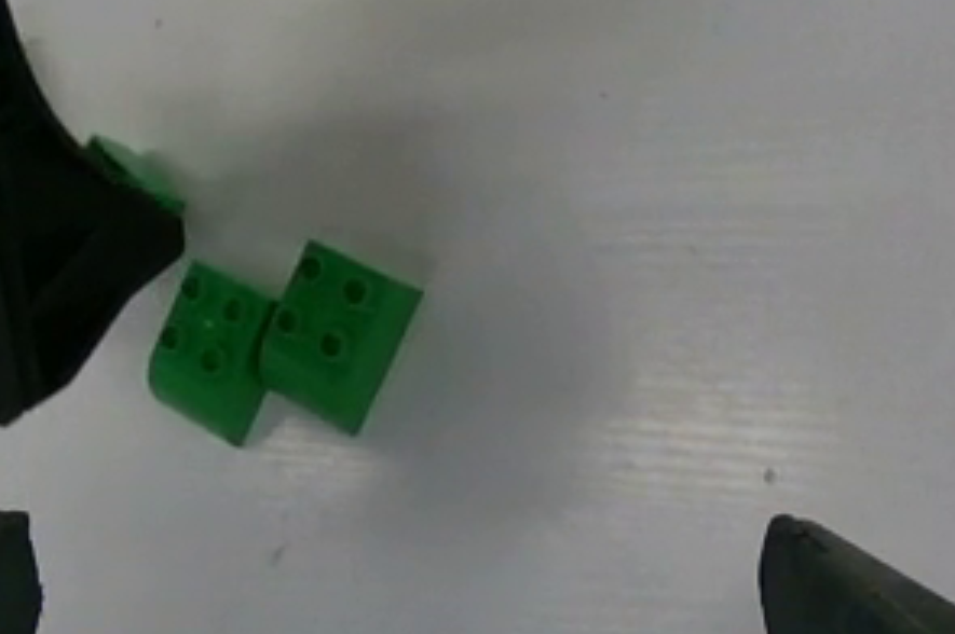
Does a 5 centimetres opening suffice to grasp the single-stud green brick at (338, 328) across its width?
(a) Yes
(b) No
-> (a)
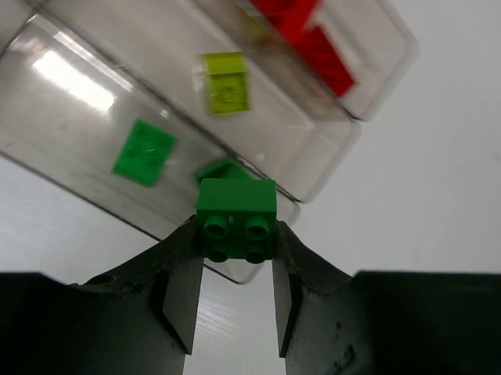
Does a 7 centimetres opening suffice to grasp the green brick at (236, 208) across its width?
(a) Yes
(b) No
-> (a)
